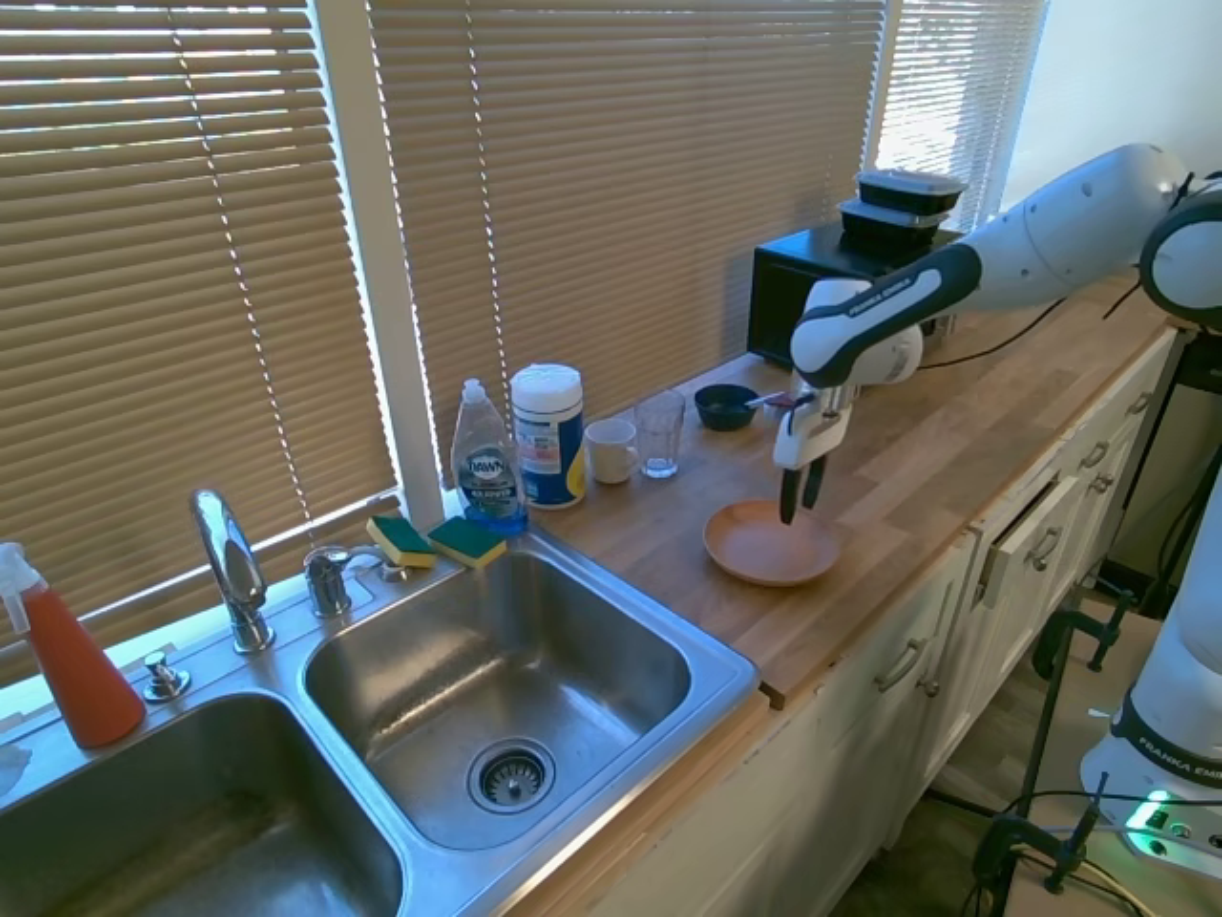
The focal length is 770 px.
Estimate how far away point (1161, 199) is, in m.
0.668
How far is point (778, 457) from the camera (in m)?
1.042
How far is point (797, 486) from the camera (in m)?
1.084
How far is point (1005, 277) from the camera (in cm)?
77.1
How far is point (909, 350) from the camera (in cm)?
95.4
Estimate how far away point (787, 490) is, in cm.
109.2
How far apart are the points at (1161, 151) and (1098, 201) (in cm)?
6.4
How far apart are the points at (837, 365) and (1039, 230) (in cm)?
25.0
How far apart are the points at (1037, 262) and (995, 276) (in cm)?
3.9
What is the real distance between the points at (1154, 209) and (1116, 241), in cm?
3.8
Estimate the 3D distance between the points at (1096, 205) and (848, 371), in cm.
30.2
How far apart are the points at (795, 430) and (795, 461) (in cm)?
4.2
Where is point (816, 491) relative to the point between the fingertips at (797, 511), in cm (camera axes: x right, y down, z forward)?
3.4, -2.8, 1.9
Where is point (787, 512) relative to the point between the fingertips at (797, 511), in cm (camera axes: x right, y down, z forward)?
-2.5, 0.0, -4.4
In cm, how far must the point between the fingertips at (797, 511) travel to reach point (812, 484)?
5.3
